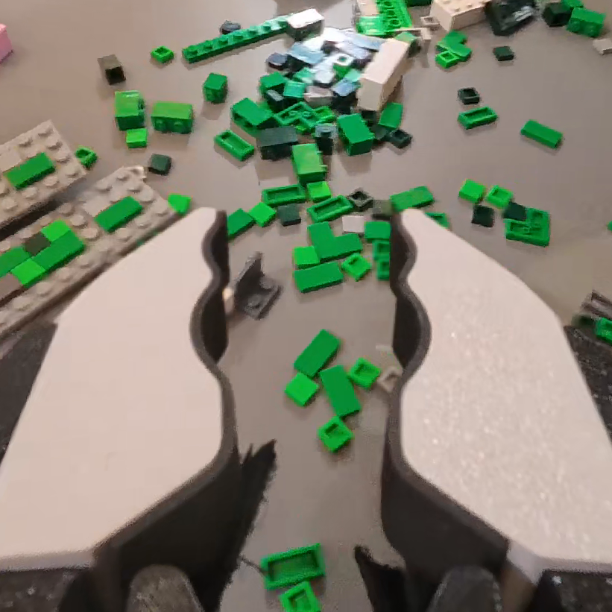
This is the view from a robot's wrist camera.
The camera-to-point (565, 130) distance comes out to 0.259 m.
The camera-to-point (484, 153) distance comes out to 0.249 m.
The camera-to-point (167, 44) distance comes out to 0.278 m.
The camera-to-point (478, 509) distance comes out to 0.069 m.
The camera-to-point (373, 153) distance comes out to 0.247 m.
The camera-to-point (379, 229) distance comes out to 0.223 m.
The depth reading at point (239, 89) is 0.265 m.
